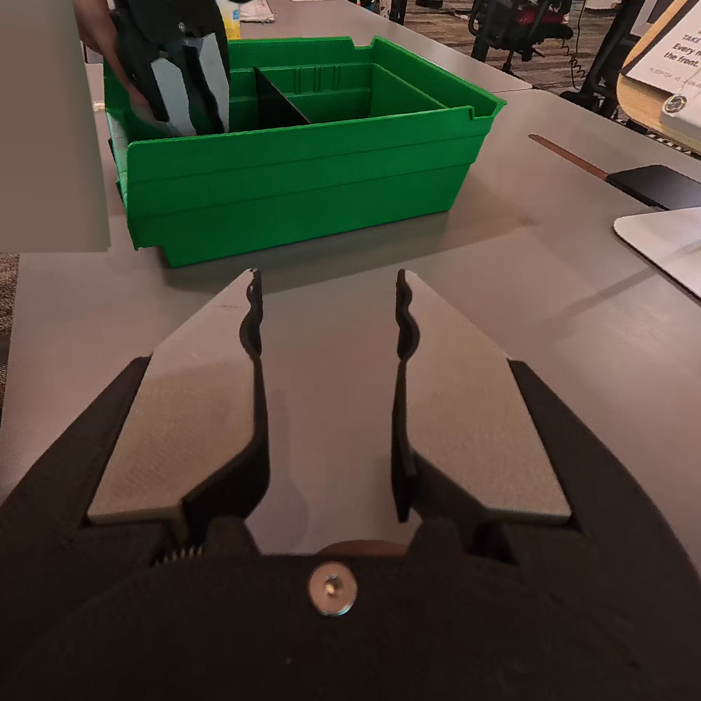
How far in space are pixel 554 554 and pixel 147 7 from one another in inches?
13.71

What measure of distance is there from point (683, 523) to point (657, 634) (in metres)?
0.215

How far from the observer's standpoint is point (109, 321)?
25.9 centimetres

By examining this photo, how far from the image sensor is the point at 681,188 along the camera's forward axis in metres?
0.467

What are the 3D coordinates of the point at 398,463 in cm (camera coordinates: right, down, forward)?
(2.2, 5.2, 20.2)

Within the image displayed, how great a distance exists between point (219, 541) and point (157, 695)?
0.018 metres

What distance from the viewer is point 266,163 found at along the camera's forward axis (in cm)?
25.4

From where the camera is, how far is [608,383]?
27.2 cm

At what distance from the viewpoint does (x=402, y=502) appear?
0.204 metres

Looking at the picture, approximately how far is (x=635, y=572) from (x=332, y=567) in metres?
0.041

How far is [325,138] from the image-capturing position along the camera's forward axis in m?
0.257

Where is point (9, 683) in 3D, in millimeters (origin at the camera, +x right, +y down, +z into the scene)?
(-36, 34, 44)

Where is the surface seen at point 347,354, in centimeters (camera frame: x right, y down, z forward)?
(-0.3, 0.0, 26.4)

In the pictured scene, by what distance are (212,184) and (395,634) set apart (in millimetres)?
263

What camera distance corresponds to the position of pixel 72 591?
0.054 m

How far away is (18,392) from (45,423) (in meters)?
0.030

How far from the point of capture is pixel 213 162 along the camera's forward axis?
0.237m

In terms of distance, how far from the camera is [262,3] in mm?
931
